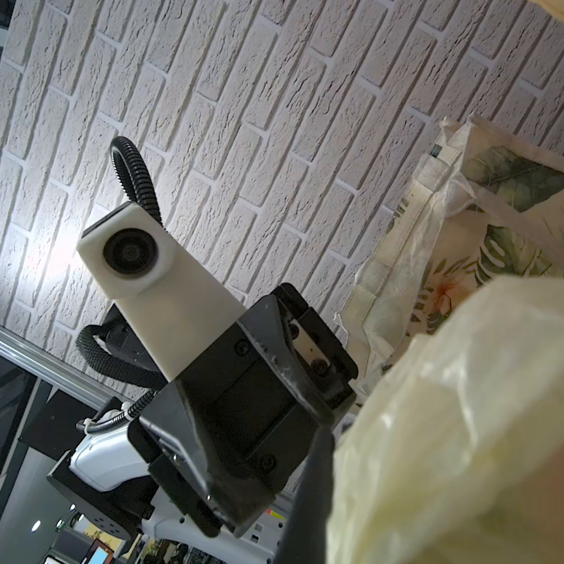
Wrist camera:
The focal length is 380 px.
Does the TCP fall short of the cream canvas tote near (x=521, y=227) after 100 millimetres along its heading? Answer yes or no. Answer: Yes.
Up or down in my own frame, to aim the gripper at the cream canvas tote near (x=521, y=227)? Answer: Down.
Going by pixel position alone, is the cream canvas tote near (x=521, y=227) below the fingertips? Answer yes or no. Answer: No.
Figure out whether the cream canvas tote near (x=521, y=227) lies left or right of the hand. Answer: Right.
